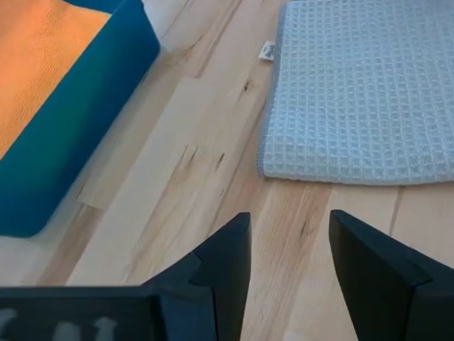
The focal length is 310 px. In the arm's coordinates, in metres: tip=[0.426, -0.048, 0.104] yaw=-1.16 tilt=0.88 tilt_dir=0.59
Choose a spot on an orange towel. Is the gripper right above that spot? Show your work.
Orange towel: pixel (20, 34)
Spot straight below the gripper: (311, 279)
Offset right in the picture ≈ -0.265 m
Offset up in the picture ≈ 0.235 m
Picture right, in the arm's axes = (cos(yaw), sin(yaw)) = (cos(-1.16), sin(-1.16)) = (0.399, -0.917)
Picture up, in the arm's axes = (-sin(yaw), cos(yaw)) = (0.917, 0.399)
Move = offset right × picture right + offset up × picture up = -0.265 × (0.399, -0.917) + 0.235 × (0.917, 0.399) = (0.110, 0.337) m
Goal = tip + move = (0.426, -0.048) + (0.110, 0.337) = (0.536, 0.289) m
Length of the move = √(0.110² + 0.337²) = 0.354 m
Lined up (within 0.02 m)? 0.354 ≥ 0.02, so no
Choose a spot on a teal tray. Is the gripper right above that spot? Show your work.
Teal tray: pixel (8, 209)
Spot straight below the gripper: (311, 279)
Offset right in the picture ≈ -0.226 m
Offset up in the picture ≈ 0.054 m
Picture right, in the arm's axes = (cos(yaw), sin(yaw)) = (cos(-1.16), sin(-1.16)) = (0.399, -0.917)
Picture up, in the arm's axes = (-sin(yaw), cos(yaw)) = (0.917, 0.399)
Move = offset right × picture right + offset up × picture up = -0.226 × (0.399, -0.917) + 0.054 × (0.917, 0.399) = (-0.041, 0.229) m
Goal = tip + move = (0.426, -0.048) + (-0.041, 0.229) = (0.385, 0.181) m
Length of the move = √((-0.041)² + 0.229²) = 0.233 m
Lined up (within 0.02 m)? 0.233 ≥ 0.02, so no
